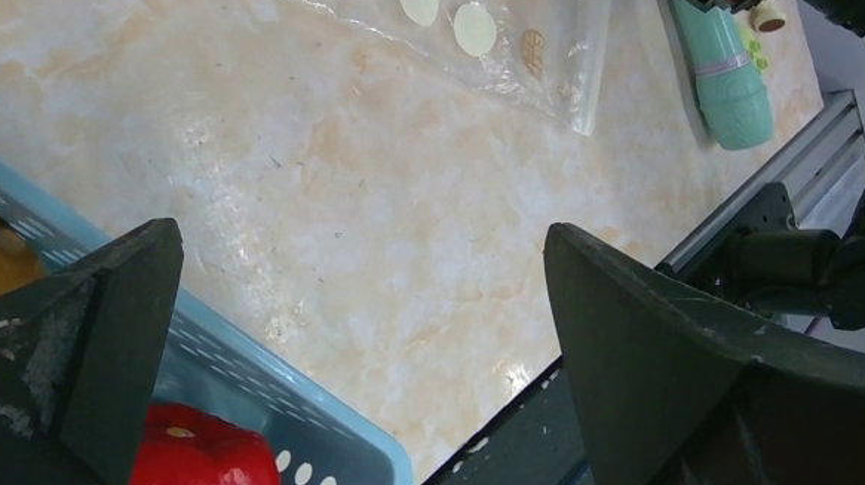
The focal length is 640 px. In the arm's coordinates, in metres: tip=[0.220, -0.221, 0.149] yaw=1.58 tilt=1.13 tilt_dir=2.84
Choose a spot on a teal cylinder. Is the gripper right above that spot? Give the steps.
Teal cylinder: pixel (714, 68)
Going straight down, the gripper lands at: (174, 249)
Offset right in the image ≈ 0.385 m
Offset up in the image ≈ 0.137 m
Image right, in the arm's axes = (cos(yaw), sin(yaw)) = (cos(1.58), sin(1.58)) = (-0.009, 1.000)
Image up, in the arm's axes = (-sin(yaw), cos(yaw)) = (-1.000, -0.009)
Move = offset right × image right + offset up × image up = 0.385 × (-0.009, 1.000) + 0.137 × (-1.000, -0.009) = (-0.140, 0.384) m
Goal = tip + move = (0.220, -0.221) + (-0.140, 0.384) = (0.080, 0.163) m
Length of the move = √((-0.140)² + 0.384²) = 0.409 m
Lined up (within 0.02 m)? 0.409 ≥ 0.02, so no
